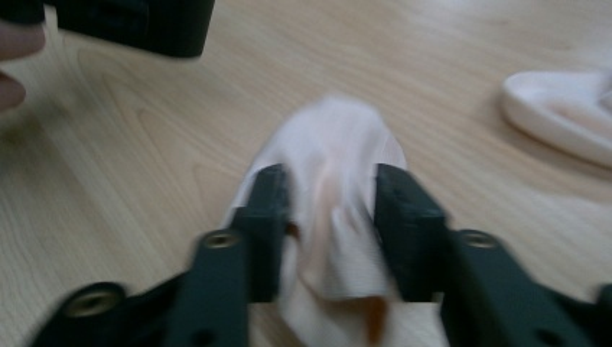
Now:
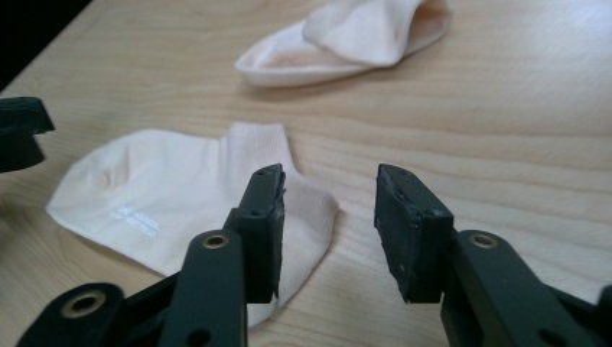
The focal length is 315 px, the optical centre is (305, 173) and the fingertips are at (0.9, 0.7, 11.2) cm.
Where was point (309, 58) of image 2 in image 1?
[602, 129]
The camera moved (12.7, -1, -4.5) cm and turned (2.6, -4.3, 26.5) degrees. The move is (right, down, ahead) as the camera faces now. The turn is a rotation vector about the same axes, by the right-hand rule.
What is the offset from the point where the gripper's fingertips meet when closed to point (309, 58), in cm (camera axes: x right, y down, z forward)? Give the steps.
In image 1: (602, 129)
Lens distortion: small
Corrected for the turn = (602, 129) rotated by (-2.6, 4.3, -26.5) degrees = (592, 0)
Shift in x = 592 - 309 = 283 px
Pixels from centre = 592 - 305 = 287 px
Depth = (focal length × move right - pixels from centre × move ahead) / shift = (315 × 12.7 - 287 × (-4.5)) / 283 = (4000.5 - (-1291.5)) / 283 = 5292 / 283 = 18.7 cm
Right of the camera = (x - centre x) × depth / focal length = (309 - 305) × 18.7 / 315 = 0.2 cm
Down from the camera = (y - centre y) × depth / focal length = (58 - 173) × 18.7 / 315 = -6.8 cm
From the fingertips = (right, down, depth) - fingertips = (0.2, -6.8, 18.7) - (0.9, 0.7, 11.2) = (-0.7, -7.5, 7.5) cm
If I closed now, would that point be between the fingertips? no
